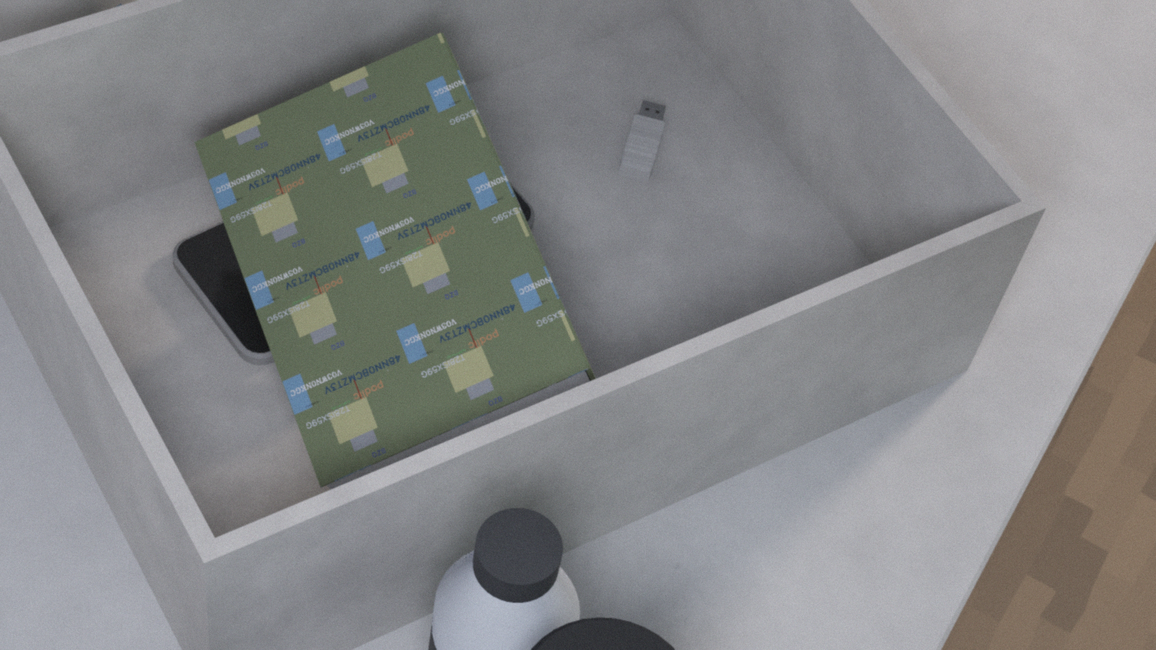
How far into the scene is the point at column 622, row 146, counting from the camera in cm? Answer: 98.6
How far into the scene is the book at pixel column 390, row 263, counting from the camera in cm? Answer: 82.6
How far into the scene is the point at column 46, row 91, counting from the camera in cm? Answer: 84.7
